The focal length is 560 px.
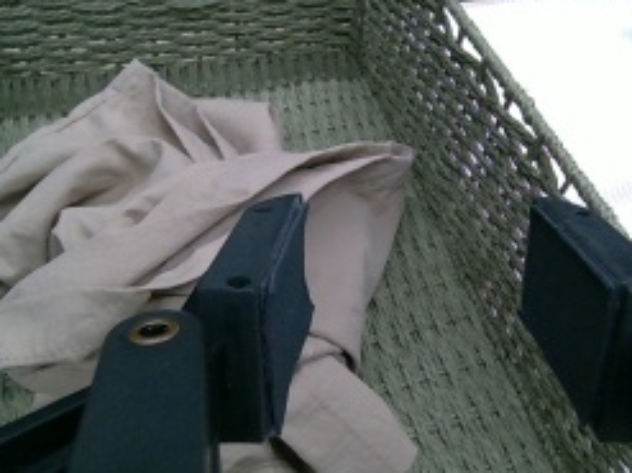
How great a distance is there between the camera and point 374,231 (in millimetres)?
292

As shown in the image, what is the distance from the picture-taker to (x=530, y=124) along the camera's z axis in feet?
0.741

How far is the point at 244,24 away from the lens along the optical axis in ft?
1.256

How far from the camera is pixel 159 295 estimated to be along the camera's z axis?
17.9 centimetres

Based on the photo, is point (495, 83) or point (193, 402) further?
point (495, 83)

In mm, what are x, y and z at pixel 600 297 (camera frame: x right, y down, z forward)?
(42, 9, 78)

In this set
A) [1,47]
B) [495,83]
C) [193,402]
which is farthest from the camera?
[1,47]

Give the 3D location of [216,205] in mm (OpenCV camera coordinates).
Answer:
(-32, -10, 188)

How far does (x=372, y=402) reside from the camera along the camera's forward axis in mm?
216

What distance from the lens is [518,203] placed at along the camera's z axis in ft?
0.806

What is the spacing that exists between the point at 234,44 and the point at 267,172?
0.740 ft

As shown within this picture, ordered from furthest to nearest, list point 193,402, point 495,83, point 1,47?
1. point 1,47
2. point 495,83
3. point 193,402

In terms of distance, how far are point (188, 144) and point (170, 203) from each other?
5.5cm

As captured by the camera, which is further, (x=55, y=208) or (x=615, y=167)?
(x=615, y=167)

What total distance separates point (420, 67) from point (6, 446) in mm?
291

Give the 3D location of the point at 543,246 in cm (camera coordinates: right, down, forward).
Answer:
(4.2, 0.2, 9.7)

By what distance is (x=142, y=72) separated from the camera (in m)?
0.286

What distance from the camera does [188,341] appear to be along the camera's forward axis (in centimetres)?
7.4

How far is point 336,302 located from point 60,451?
0.174m

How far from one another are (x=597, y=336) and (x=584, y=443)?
183 millimetres

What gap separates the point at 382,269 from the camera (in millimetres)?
295

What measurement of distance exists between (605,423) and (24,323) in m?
0.166

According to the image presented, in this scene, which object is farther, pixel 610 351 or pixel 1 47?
pixel 1 47
